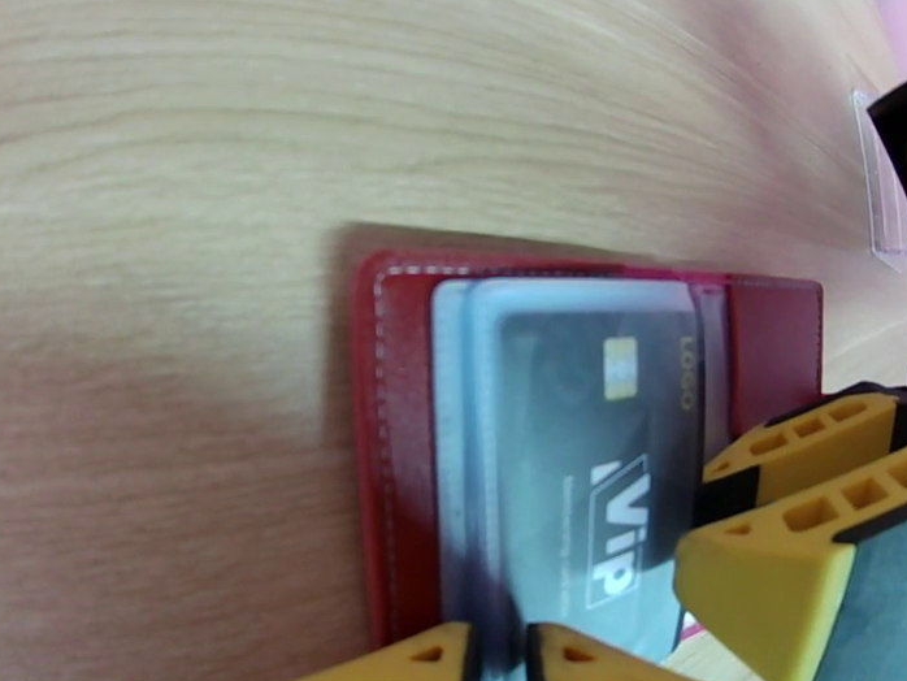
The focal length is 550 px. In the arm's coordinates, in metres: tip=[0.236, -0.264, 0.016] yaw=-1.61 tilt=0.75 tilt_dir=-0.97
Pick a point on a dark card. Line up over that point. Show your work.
Dark card: pixel (577, 488)
Going straight down, the gripper lands at: (503, 639)
Gap right in the picture: about 0.015 m
Gap up in the picture: about 0.028 m
Picture right, in the arm's axes = (cos(yaw), sin(yaw)) = (cos(-1.61), sin(-1.61)) = (-0.039, -0.999)
Picture up, in the arm's axes = (-sin(yaw), cos(yaw)) = (0.999, -0.039)
Move = gap right * picture right + gap up * picture up = 0.015 * (-0.039, -0.999) + 0.028 * (0.999, -0.039) = (0.027, -0.016) m
New position = tip + move = (0.236, -0.264) + (0.027, -0.016) = (0.263, -0.280) m
Distance to move = sqrt(0.027^2 + (-0.016)^2) = 0.031 m
Lined up before the move (within 0.02 m)? 0.031 >= 0.02, so no
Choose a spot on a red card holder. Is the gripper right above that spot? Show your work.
Red card holder: pixel (403, 460)
Going straight down, the gripper lands at: (503, 639)
Gap right in the picture: about -0.016 m
Gap up in the picture: about 0.035 m
Picture right, in the arm's axes = (cos(yaw), sin(yaw)) = (cos(-1.61), sin(-1.61)) = (-0.039, -0.999)
Picture up, in the arm's axes = (-sin(yaw), cos(yaw)) = (0.999, -0.039)
Move = gap right * picture right + gap up * picture up = -0.016 * (-0.039, -0.999) + 0.035 * (0.999, -0.039) = (0.036, 0.015) m
New position = tip + move = (0.236, -0.264) + (0.036, 0.015) = (0.272, -0.249) m
Distance to move = sqrt(0.036^2 + 0.015^2) = 0.039 m
Lined up (within 0.02 m)? 0.039 >= 0.02, so no
